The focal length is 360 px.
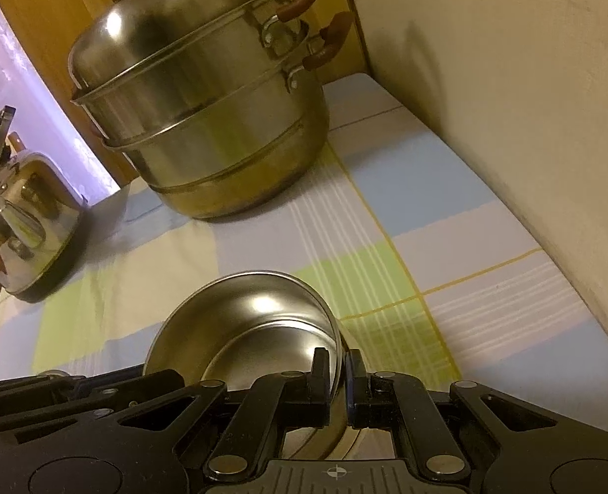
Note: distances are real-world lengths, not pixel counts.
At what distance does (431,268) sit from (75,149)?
61.5 cm

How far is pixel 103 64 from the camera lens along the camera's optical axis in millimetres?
287

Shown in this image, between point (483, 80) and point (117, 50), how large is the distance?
0.331 m

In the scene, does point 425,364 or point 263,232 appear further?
point 263,232

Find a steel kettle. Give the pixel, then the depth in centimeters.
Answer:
(20,219), 39.8 centimeters

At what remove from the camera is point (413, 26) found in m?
0.353

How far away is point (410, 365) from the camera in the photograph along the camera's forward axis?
253 millimetres

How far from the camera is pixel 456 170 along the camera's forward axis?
1.184ft

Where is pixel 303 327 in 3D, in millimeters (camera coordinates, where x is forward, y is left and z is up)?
(186, 0, -41)

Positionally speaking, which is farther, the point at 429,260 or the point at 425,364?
the point at 429,260

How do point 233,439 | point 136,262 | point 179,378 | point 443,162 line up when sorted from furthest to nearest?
point 136,262 > point 443,162 > point 179,378 > point 233,439

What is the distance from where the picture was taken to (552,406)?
0.191 meters

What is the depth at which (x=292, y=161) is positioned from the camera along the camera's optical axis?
15.69 inches

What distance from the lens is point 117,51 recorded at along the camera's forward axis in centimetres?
27.8

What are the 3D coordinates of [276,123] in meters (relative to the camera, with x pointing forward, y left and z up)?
(0.361, 0.029, 0.125)

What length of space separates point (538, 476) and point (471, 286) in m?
0.248

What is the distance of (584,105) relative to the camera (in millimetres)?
166

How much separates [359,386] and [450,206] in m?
0.278
